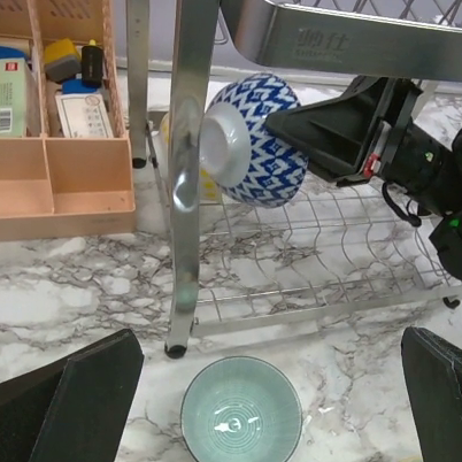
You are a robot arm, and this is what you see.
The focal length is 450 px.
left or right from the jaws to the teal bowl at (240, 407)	Left.
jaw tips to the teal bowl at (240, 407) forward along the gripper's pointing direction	0.116 m.
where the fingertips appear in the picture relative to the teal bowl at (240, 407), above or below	Above.
